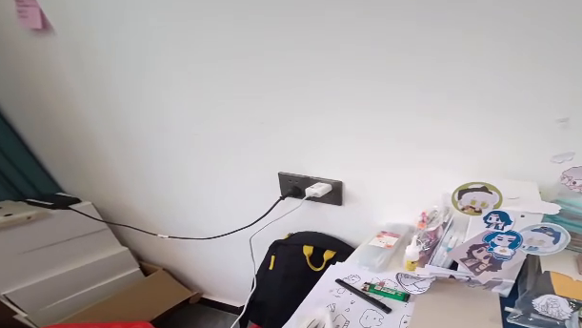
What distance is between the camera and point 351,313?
411 millimetres

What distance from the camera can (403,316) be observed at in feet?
1.260

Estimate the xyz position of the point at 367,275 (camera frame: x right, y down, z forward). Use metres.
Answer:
(0.131, 0.266, 0.503)

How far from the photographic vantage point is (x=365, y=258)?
0.545 metres

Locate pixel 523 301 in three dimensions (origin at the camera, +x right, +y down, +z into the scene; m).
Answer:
(0.336, 0.261, 0.329)

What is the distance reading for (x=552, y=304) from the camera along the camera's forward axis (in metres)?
0.291

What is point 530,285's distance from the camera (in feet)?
1.143

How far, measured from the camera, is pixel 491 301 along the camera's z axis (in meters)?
0.372

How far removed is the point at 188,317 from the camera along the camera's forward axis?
1.542 meters

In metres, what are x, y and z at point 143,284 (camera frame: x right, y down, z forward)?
(-0.651, 0.719, 1.457)

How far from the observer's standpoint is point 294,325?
15.54 inches

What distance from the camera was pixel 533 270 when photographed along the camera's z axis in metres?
0.384
